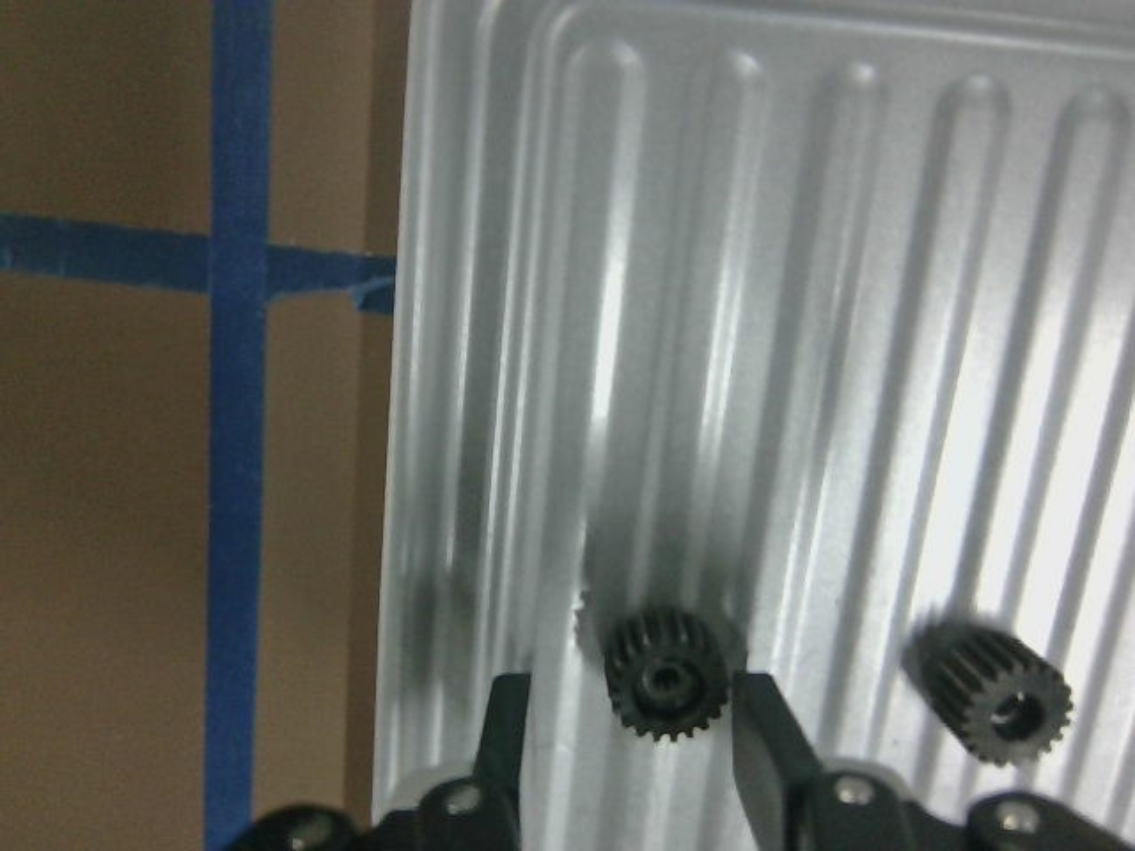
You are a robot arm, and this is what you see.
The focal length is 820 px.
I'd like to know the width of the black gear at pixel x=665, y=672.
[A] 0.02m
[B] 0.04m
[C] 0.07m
A

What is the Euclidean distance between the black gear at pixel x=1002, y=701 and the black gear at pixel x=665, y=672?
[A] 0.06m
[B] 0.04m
A

